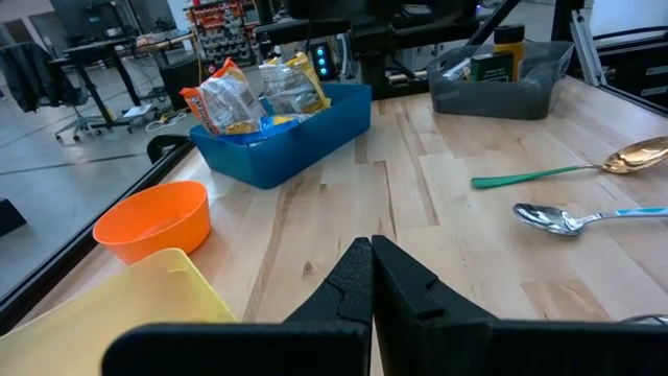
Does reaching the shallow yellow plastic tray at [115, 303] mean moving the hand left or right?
left
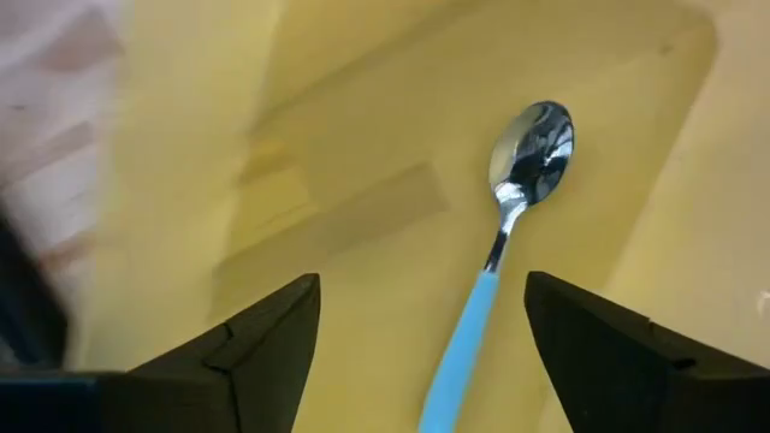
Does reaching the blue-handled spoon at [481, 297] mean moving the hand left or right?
right
